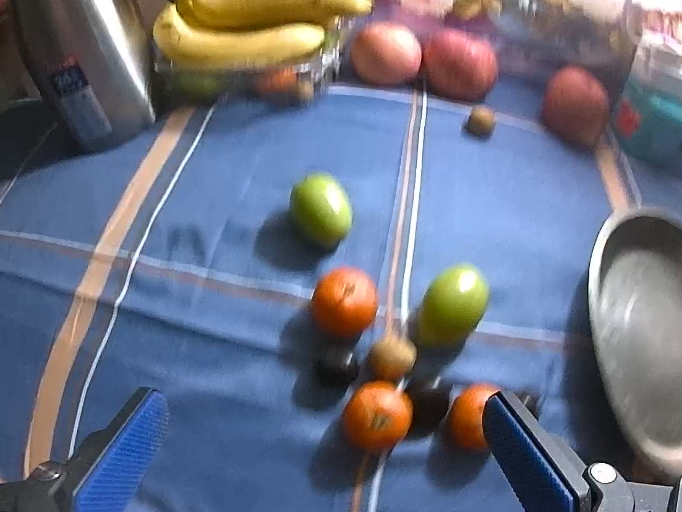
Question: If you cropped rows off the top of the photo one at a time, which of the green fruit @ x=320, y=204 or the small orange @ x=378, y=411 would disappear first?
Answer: The green fruit

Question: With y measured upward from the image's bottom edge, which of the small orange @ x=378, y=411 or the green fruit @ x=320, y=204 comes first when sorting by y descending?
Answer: The green fruit

